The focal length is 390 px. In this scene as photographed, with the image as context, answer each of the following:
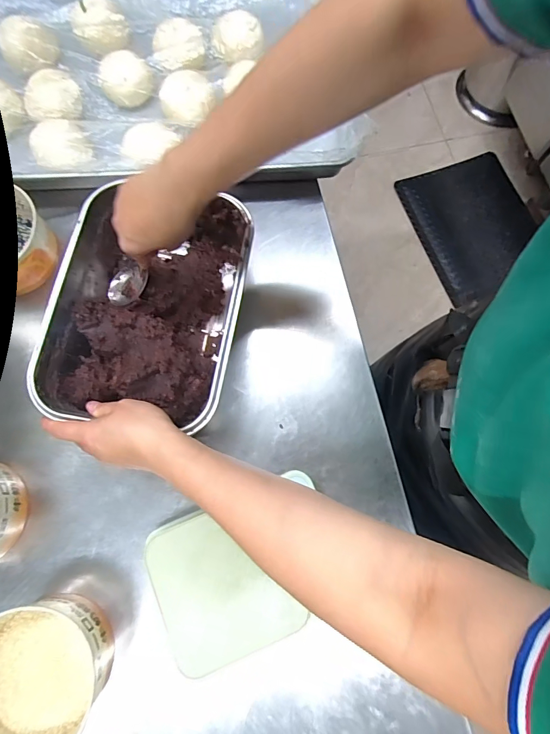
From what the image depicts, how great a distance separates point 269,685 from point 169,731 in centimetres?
10.7

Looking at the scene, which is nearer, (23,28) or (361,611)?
(361,611)

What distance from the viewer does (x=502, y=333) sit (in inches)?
10.71

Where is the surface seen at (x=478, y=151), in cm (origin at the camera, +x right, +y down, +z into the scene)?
(83.6, -88.3, 159.5)

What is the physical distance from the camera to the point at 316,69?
0.849 ft

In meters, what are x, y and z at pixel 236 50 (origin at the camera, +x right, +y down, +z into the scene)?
(-0.058, -0.473, 0.579)

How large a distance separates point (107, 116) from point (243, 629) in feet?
2.650

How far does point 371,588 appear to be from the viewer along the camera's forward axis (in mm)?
232

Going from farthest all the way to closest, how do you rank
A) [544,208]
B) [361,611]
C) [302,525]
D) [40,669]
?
[544,208], [40,669], [302,525], [361,611]

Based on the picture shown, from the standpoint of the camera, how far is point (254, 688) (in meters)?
0.400

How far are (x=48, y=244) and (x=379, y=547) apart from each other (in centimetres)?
52.5

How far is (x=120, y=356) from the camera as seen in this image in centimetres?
41.5

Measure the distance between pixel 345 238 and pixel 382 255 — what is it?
16.1 centimetres

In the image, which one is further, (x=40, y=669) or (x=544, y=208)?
(x=544, y=208)

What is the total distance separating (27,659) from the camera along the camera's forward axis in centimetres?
38.3

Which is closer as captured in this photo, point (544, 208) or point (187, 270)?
point (187, 270)

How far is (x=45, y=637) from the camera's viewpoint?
1.262 ft

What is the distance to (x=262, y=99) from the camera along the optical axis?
0.279m

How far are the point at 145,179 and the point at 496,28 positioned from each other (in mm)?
275

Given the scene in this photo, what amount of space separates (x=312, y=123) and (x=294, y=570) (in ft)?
1.051

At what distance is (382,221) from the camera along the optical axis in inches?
61.78

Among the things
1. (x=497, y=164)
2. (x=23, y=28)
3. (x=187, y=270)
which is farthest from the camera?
(x=497, y=164)

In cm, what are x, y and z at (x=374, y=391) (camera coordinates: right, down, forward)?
(12.3, 3.0, 48.2)
